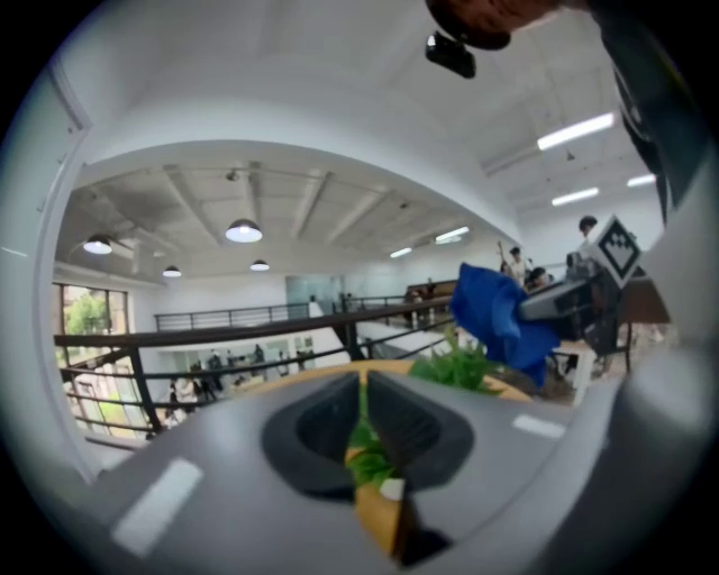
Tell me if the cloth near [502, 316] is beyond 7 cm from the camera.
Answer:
Yes
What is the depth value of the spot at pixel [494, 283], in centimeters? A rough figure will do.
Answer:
Around 18 cm
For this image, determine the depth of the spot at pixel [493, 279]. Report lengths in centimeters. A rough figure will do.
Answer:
Around 19 cm
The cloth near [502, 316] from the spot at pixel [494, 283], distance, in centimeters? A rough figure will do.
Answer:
Around 4 cm
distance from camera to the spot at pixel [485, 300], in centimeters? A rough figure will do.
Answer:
Around 19 cm
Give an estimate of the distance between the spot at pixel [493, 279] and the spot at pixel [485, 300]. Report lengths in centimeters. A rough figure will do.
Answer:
Around 3 cm
